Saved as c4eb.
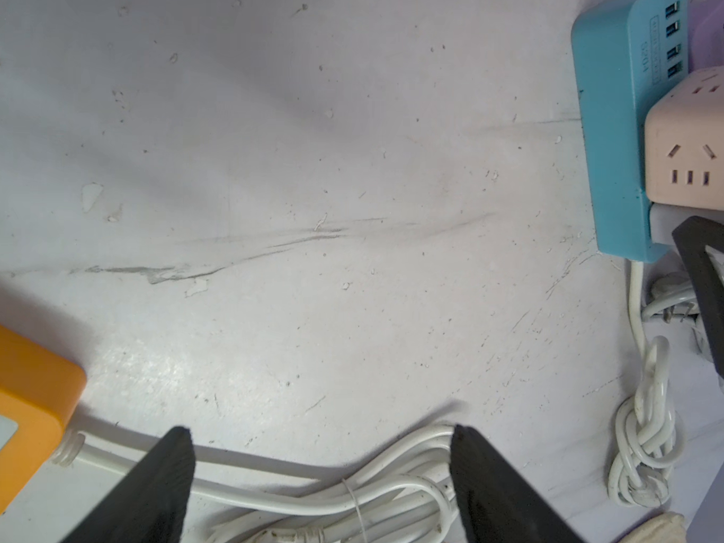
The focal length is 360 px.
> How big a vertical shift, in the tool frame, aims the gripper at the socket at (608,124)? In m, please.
0.052 meters up
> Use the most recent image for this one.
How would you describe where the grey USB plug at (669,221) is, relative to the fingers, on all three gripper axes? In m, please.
0.211 meters right, 0.001 meters up and 0.140 meters forward
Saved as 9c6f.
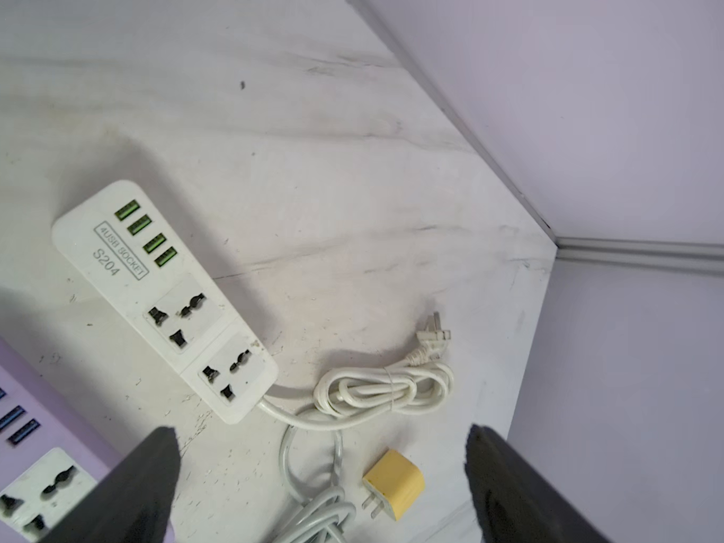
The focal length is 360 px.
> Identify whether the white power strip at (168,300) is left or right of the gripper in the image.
Left
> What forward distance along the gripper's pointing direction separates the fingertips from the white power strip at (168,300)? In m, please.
0.112 meters
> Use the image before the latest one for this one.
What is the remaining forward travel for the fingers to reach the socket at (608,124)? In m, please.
0.163 meters
